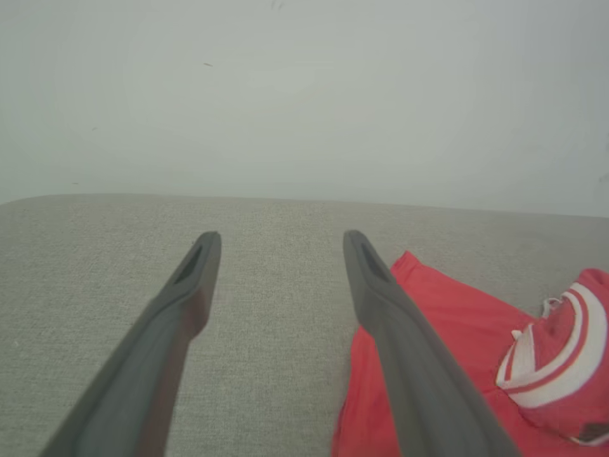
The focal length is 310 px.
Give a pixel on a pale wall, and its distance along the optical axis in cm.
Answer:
(295, 94), 52.9 cm

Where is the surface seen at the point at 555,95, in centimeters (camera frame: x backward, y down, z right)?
(-57.5, -25.0, 47.2)

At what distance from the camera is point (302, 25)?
47.5 cm

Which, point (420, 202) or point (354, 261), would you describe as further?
point (420, 202)

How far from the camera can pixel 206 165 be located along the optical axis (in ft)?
1.91

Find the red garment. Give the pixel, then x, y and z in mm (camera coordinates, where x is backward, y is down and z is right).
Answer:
(460,331), at (-258, 83, 126)

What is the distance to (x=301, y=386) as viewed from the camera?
21.0cm

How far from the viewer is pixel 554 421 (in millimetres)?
186

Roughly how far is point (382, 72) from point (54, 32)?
0.53 meters

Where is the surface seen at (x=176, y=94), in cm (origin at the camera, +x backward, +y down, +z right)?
(-51.0, -22.8, -21.8)

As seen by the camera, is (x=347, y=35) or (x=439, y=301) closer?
(x=439, y=301)

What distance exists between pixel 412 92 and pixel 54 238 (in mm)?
573

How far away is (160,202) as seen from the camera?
1.355 feet

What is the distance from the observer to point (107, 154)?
1.811 feet

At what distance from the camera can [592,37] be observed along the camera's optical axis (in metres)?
0.53

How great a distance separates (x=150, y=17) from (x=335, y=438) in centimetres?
57.9

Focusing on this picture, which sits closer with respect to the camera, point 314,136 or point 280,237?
point 280,237

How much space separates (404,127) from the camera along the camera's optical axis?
0.58 m

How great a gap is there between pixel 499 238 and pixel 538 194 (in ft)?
1.31
